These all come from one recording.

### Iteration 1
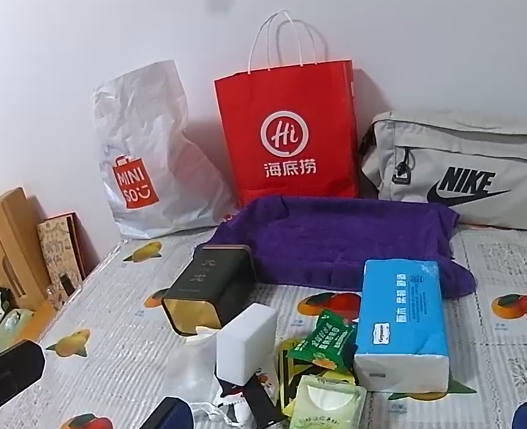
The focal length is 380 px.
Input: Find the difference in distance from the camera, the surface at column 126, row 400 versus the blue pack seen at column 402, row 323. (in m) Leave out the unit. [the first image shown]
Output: 0.058

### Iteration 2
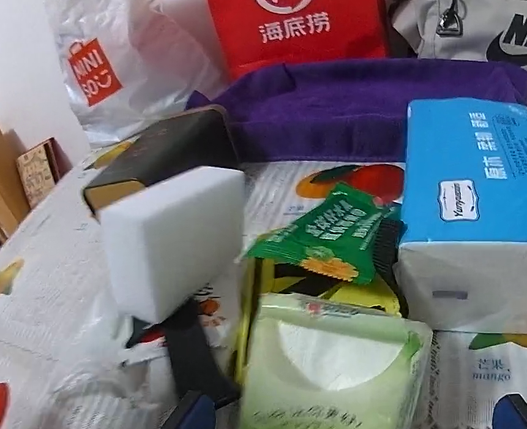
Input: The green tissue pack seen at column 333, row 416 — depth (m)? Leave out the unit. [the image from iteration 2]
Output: 0.097

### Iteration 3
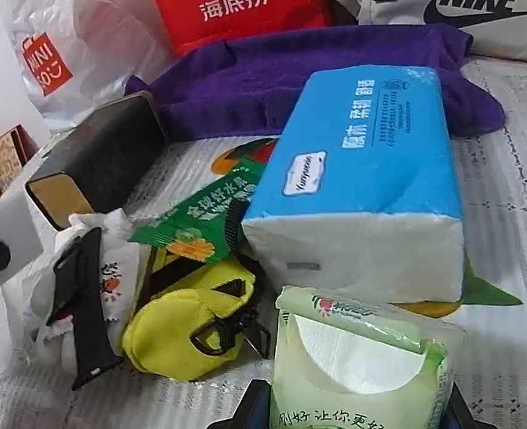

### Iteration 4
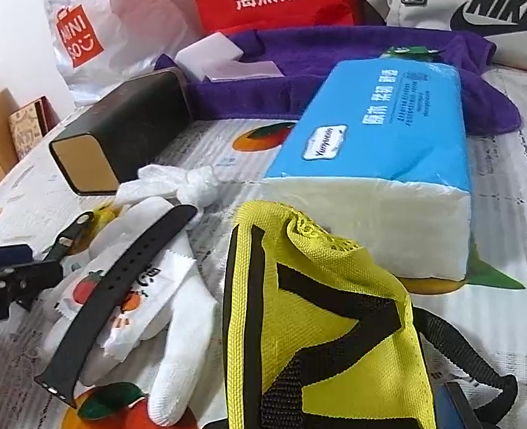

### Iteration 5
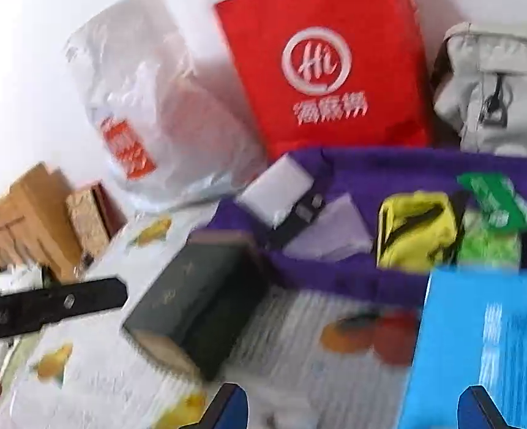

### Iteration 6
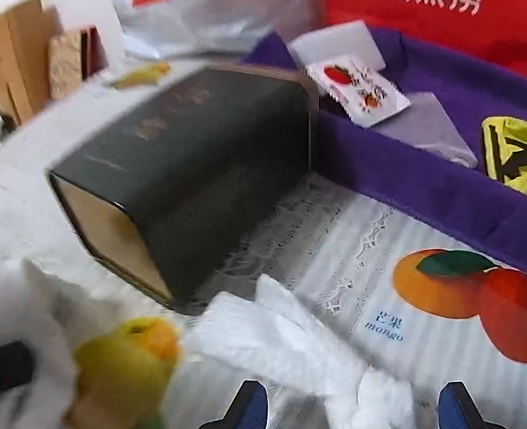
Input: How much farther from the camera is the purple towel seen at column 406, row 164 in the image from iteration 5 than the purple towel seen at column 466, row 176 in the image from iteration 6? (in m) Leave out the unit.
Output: 0.266
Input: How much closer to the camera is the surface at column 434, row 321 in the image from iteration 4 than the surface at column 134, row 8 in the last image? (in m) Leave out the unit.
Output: 0.259
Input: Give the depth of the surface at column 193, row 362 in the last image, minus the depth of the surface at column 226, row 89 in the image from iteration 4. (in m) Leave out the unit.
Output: -0.195
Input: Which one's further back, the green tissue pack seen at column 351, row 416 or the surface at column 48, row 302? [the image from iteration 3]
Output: surface at column 48, row 302
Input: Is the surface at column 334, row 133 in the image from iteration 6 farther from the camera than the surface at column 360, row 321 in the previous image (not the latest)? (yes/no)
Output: no
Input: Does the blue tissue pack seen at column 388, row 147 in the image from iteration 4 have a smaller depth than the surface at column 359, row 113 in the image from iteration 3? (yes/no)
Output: yes
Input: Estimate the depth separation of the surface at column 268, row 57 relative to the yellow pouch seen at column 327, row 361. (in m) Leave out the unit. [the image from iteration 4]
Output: 0.393
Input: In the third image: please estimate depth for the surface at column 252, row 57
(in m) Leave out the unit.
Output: 0.489
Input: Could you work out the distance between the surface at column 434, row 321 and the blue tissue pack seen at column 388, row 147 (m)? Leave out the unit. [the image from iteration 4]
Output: 0.075
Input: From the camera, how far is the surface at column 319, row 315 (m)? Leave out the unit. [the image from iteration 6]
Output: 0.155
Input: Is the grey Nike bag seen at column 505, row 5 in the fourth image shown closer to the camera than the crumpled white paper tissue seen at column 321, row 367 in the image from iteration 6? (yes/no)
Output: no
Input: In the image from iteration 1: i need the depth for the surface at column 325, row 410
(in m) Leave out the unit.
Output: 0.269
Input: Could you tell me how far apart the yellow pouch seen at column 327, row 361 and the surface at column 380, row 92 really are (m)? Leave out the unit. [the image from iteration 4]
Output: 0.151
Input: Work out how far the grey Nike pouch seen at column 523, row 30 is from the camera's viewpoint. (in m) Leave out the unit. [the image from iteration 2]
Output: 0.328
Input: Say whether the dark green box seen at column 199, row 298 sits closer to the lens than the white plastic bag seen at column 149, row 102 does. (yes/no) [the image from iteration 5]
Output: yes
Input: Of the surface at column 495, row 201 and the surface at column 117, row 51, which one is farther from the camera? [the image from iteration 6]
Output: surface at column 117, row 51
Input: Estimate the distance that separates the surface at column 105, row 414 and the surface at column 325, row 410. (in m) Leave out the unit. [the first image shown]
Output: 0.267
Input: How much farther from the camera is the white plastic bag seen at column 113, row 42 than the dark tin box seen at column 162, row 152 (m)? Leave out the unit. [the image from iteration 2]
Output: 0.181
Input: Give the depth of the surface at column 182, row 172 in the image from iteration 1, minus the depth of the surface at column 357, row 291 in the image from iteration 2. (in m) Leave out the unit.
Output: 0.518
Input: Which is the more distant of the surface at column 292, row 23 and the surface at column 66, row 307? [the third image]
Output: surface at column 292, row 23
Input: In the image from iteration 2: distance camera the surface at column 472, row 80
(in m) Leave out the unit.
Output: 0.374
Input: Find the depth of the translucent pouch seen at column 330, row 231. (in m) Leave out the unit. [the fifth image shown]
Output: 0.382
